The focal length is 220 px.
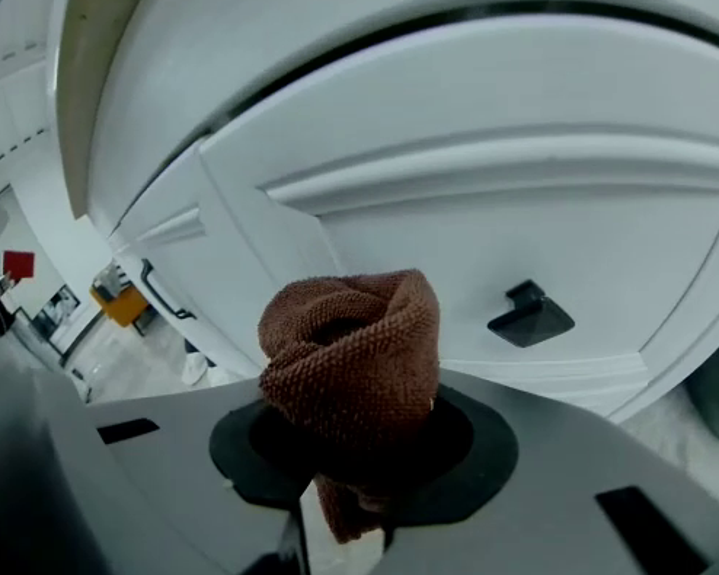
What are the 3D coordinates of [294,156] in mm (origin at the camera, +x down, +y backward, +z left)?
(-48, -70, 24)

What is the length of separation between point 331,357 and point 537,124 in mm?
86

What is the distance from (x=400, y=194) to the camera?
6.9cm

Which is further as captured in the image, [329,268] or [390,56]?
[329,268]

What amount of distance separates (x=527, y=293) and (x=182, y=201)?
0.201 metres

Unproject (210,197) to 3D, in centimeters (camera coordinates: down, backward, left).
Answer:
(-4.8, -10.2, 8.3)

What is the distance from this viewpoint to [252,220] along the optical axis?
4.02 inches

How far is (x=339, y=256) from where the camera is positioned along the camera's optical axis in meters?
0.101

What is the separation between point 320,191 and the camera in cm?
7.8

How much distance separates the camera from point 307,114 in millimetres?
58

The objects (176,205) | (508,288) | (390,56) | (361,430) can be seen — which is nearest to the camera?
(390,56)

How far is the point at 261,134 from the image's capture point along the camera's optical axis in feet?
0.221

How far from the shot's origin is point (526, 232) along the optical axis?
0.065 metres

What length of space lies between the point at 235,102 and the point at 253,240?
7.0 centimetres

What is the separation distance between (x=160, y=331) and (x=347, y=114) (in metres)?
1.970

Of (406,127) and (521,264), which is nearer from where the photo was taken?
(406,127)

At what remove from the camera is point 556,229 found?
2.34 inches

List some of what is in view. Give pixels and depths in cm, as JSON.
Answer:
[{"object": "black drawer handle", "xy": [530, 315], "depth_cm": 8.3}, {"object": "cloth", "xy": [354, 353], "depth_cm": 6.1}]
